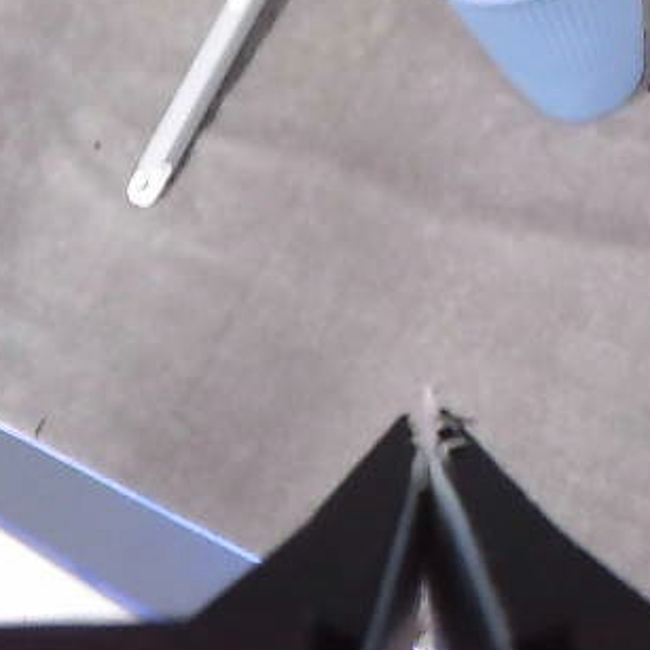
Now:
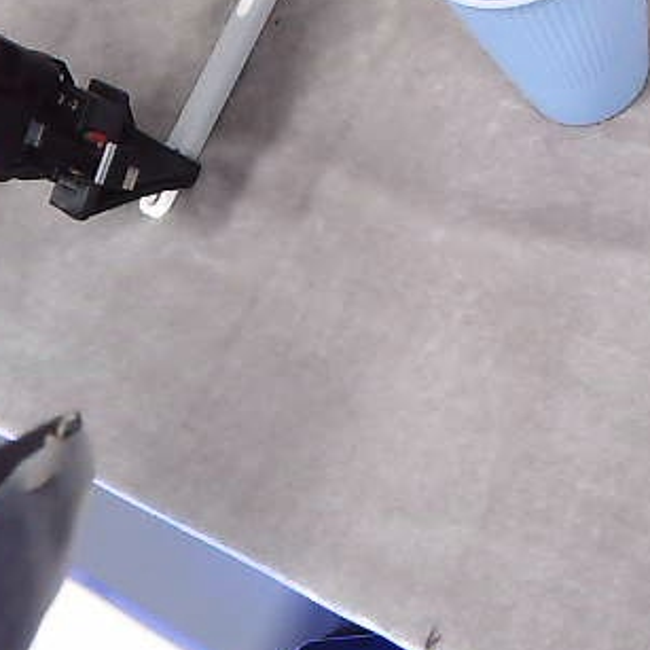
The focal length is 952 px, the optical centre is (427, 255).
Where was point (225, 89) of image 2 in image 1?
[220, 81]
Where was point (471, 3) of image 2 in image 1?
out of view
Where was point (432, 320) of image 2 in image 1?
[425, 313]
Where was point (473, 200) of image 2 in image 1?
[467, 194]
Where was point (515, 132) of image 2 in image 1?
[510, 127]
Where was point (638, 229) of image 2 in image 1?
[631, 225]
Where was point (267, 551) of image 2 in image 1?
[256, 542]
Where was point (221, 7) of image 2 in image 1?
out of view
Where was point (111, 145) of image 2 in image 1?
moved
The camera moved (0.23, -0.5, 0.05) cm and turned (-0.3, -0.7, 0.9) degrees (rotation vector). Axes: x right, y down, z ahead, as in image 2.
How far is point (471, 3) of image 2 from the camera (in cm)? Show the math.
In image 1: out of view, so can't triangulate
Depth ≈ 33.8 cm
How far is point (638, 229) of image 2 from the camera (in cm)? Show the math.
In image 1: (631, 225)
Lens distortion: small
With the camera's turn undone = (631, 225) rotated by (0.3, 0.7, -0.9) degrees = (643, 217)
Parallax in y = 217 - 229 = -12 px
Pixels from centre = 217 - 255 = -38 px
Depth = (focal length * move down - pixels from centre * move ahead) / parallax = (952 * (-0.5) - (-38) * 0.05) / (-12) = (-476 - (-1.9)) / (-12) = -474.1 / (-12) = 39.5 cm
